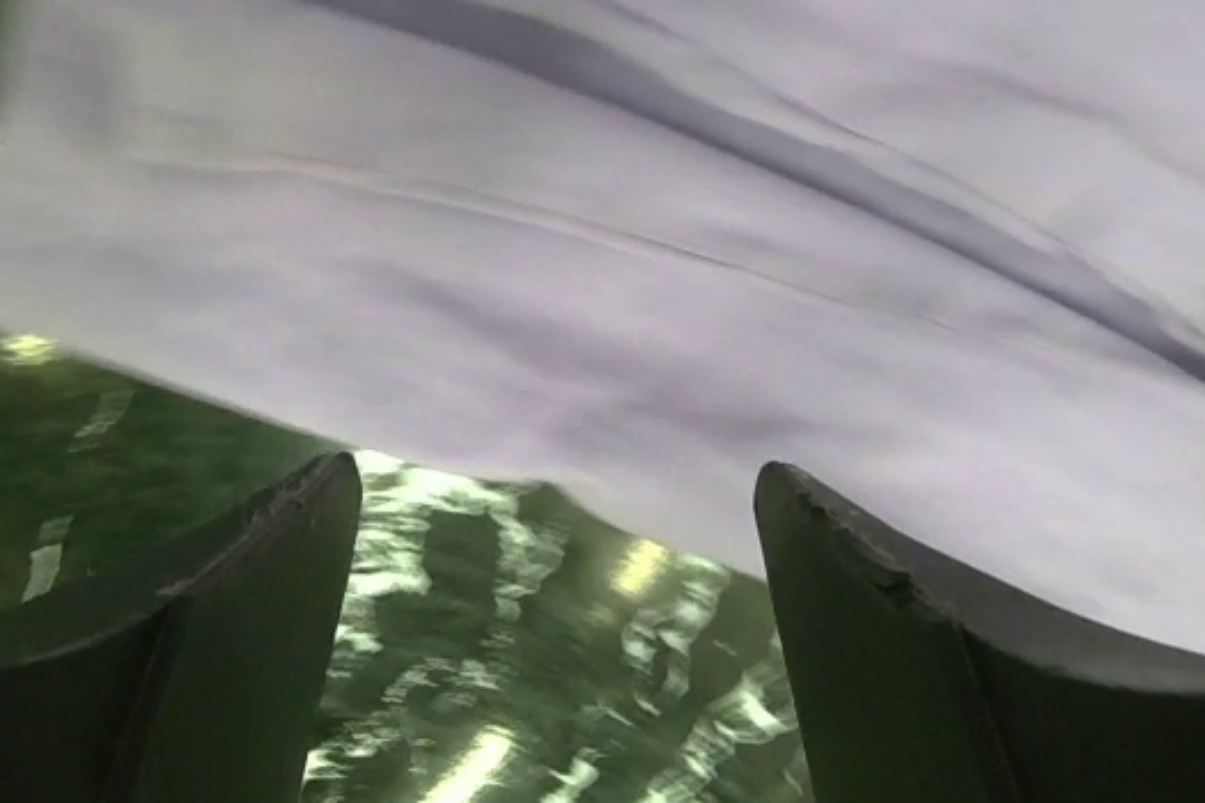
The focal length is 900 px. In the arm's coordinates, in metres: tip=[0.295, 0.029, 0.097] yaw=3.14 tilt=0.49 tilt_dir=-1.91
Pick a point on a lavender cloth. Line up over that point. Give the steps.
Lavender cloth: pixel (623, 152)
Spot straight below the gripper: (504, 312)
Error right in the picture: about 0.028 m
Error up in the picture: about 0.039 m
Picture right, in the arm's axes = (cos(yaw), sin(yaw)) = (cos(3.14), sin(3.14)) = (-1.000, 0.002)
Picture up, in the arm's axes = (-sin(yaw), cos(yaw)) = (-0.002, -1.000)
Move = error right * picture right + error up * picture up = 0.028 * (-1.000, 0.002) + 0.039 * (-0.002, -1.000) = (-0.028, -0.039) m
Target = tip + move = (0.295, 0.029) + (-0.028, -0.039) = (0.267, -0.010) m
Distance to move = sqrt((-0.028)^2 + (-0.039)^2) = 0.048 m
Lined up already (within 0.02 m)? 0.048 >= 0.02, so no
